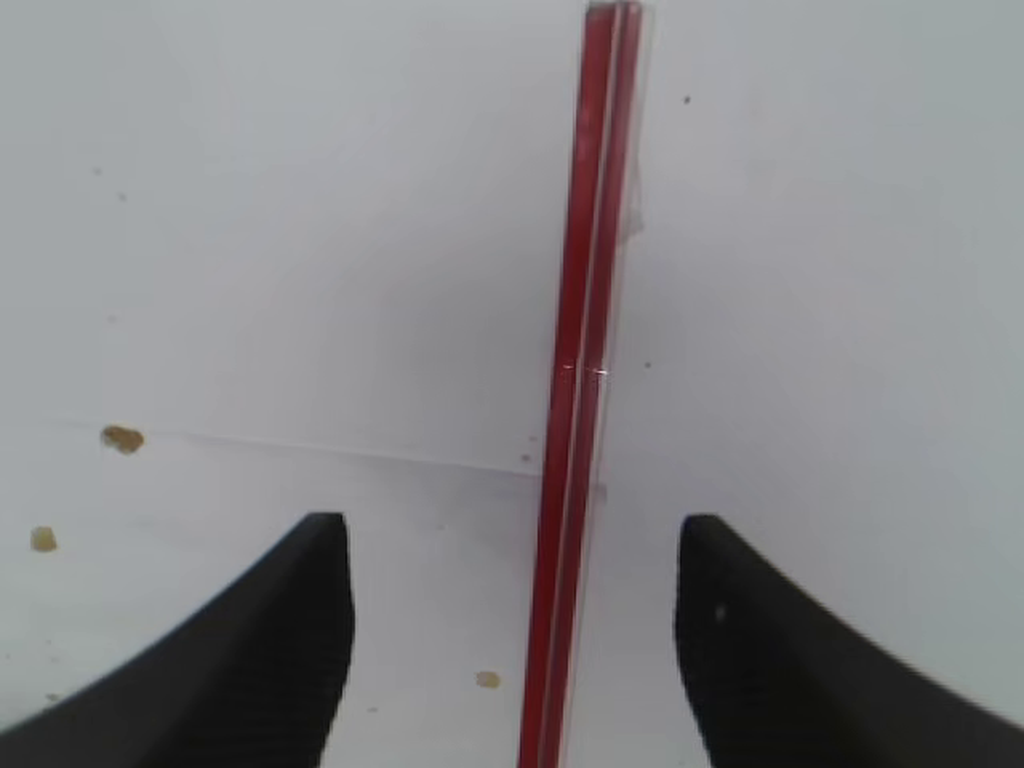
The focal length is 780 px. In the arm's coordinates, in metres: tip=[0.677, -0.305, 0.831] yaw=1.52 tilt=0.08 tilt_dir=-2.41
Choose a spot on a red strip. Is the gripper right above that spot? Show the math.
Red strip: pixel (584, 402)
Going straight down, the gripper lands at: (529, 428)
Gap right in the picture ≈ 0.012 m
Gap up in the picture ≈ 0.007 m
Picture right, in the arm's axes = (cos(yaw), sin(yaw)) = (cos(1.52), sin(1.52)) = (0.051, 0.999)
Picture up, in the arm's axes = (-sin(yaw), cos(yaw)) = (-0.999, 0.051)
Move = gap right × picture right + gap up × picture up = 0.012 × (0.051, 0.999) + 0.007 × (-0.999, 0.051) = (-0.006, 0.012) m
Goal = tip + move = (0.677, -0.305) + (-0.006, 0.012) = (0.671, -0.293) m
Length of the move = √((-0.006)² + 0.012²) = 0.013 m
Lined up (within 0.02 m)? 0.013 < 0.02, so yes
